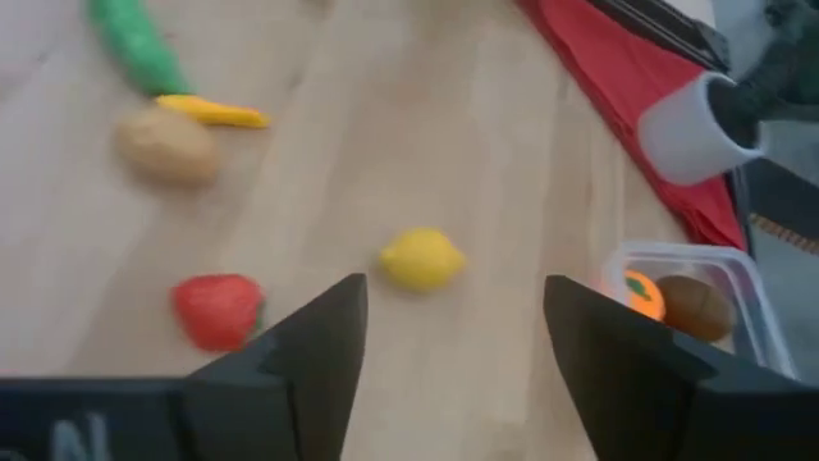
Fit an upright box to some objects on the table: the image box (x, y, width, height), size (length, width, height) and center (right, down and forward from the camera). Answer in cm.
1. yellow lemon: [380, 228, 86, 64], [4.6, 4.0, 3.9], [0.5, 2.3, 28.8] cm

